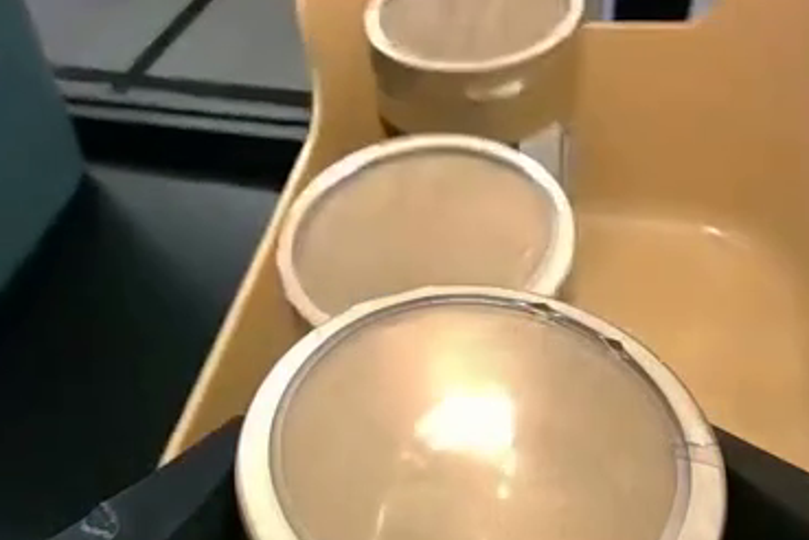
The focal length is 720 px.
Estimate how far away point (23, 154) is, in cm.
29.3
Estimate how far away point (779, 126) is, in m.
0.243
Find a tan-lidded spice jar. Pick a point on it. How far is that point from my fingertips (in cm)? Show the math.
Where the fingertips would meet: pixel (480, 456), depth ~ 10.9 cm
Tan-lidded spice jar: pixel (474, 468), depth ~ 8.7 cm
Ahead = object depth - fingertip depth = 8.7 - 10.9 = -2.2 cm
Right of the fingertips ~ -0.3 cm
Down from the fingertips ~ -0.2 cm
Distance = sqrt(ahead**2 + right**2 + down**2) = sqrt((-2.2)**2 + (-0.3)**2 + (-0.2)**2) = 2.2 cm
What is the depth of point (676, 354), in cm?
24.8
